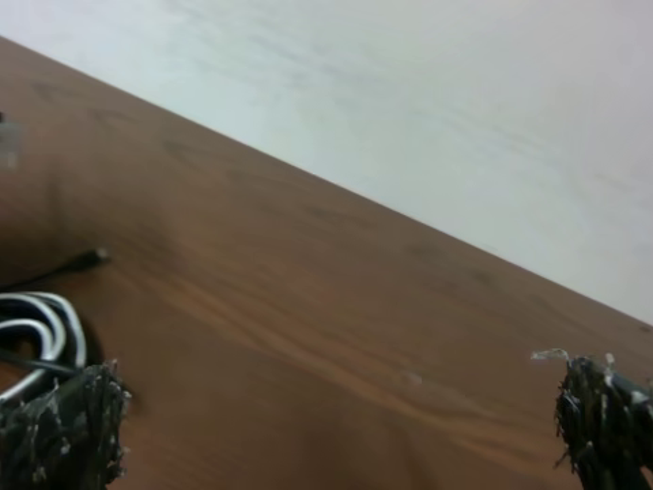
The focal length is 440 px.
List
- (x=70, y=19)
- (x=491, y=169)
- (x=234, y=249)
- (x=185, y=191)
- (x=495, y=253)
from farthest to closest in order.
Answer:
1. (x=70, y=19)
2. (x=495, y=253)
3. (x=491, y=169)
4. (x=185, y=191)
5. (x=234, y=249)

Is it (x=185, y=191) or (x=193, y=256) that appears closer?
(x=193, y=256)

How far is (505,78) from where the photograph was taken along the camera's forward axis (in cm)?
49.4

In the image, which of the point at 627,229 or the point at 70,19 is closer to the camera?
the point at 627,229

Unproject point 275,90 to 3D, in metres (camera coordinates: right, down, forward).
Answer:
(-0.066, -0.202, 0.577)

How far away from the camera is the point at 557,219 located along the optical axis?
540 millimetres

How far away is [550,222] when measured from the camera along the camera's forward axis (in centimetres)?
54.3

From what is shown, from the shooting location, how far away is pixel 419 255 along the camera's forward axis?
1.751 feet

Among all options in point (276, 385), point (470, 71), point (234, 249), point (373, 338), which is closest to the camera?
point (276, 385)

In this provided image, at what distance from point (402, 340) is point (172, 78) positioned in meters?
0.478

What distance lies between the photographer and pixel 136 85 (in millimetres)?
632

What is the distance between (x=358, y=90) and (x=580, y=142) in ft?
0.871

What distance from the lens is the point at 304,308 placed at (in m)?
0.378

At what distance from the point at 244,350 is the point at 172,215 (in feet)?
0.568

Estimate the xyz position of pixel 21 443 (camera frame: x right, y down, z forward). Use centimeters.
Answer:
(-4.6, 3.0, 6.7)

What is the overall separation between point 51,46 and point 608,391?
2.615 feet

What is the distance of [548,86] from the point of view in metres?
0.485

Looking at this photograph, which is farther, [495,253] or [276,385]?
[495,253]

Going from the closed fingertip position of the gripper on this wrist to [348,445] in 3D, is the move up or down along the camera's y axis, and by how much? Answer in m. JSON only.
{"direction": "down", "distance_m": 0.094}

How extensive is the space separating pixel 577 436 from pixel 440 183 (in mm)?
497

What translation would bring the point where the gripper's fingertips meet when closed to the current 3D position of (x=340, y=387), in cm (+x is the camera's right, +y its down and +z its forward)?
(1.0, 6.9, 22.5)

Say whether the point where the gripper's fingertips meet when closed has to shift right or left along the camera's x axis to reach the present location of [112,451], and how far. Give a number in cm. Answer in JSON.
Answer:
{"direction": "left", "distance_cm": 4.6}

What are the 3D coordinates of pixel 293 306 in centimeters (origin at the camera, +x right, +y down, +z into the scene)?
(-2.8, 5.2, 37.5)

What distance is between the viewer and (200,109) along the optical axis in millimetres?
618

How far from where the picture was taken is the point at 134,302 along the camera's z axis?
318 millimetres

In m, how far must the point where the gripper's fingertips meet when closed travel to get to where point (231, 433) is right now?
0.192

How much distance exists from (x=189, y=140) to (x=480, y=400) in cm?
45.5
